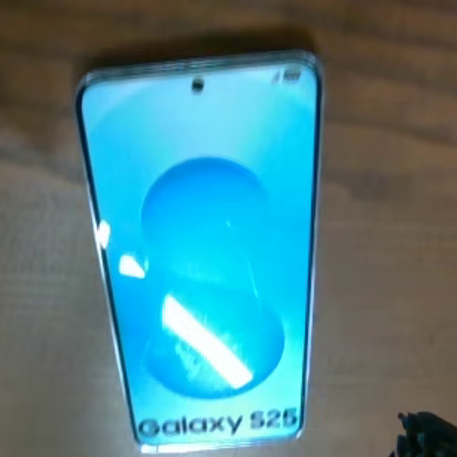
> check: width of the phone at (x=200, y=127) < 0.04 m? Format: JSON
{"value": false}
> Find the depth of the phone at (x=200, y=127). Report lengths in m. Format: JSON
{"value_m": 0.138}
